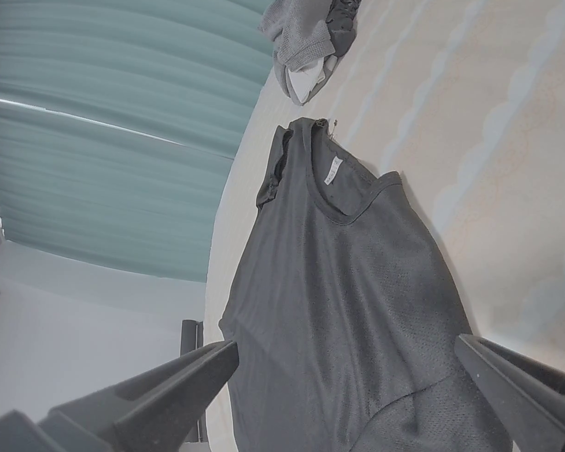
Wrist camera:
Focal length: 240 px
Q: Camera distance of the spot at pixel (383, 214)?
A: 157 millimetres
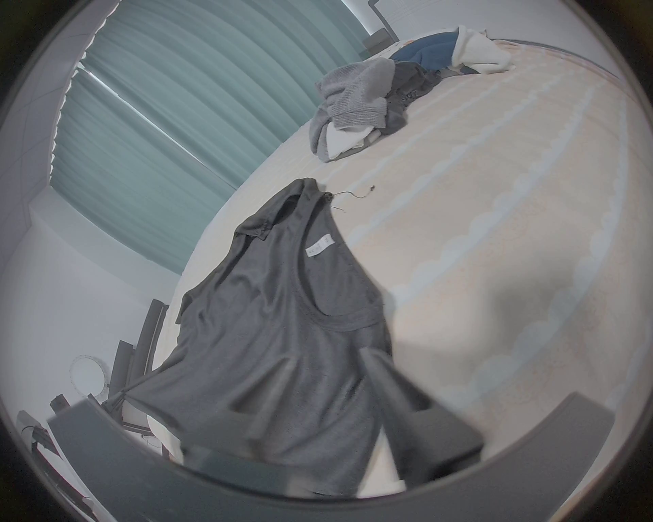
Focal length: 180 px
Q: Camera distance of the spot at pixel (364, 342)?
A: 112 millimetres
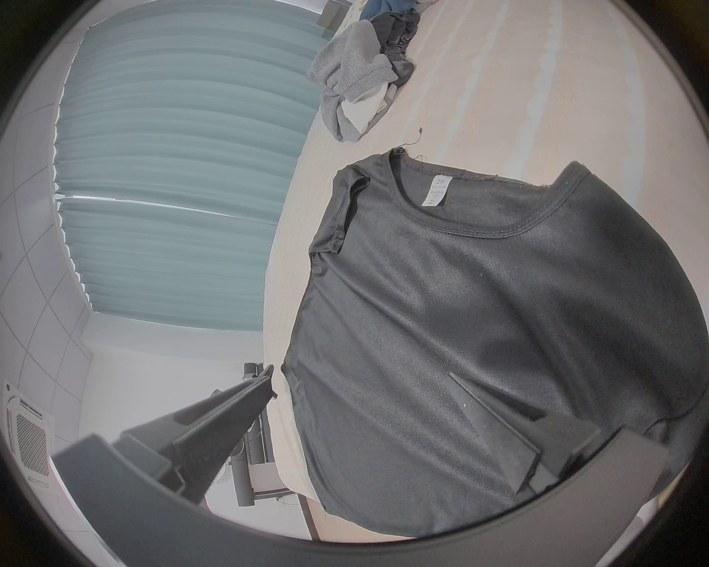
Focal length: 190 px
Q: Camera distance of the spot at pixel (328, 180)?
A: 409 millimetres
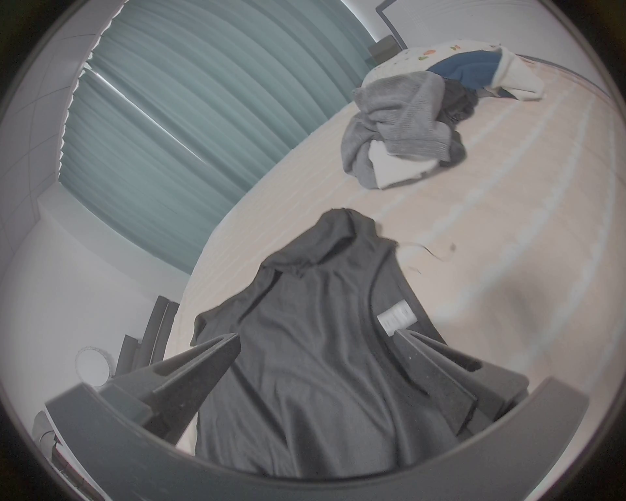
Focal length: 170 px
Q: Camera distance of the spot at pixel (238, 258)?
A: 503 millimetres
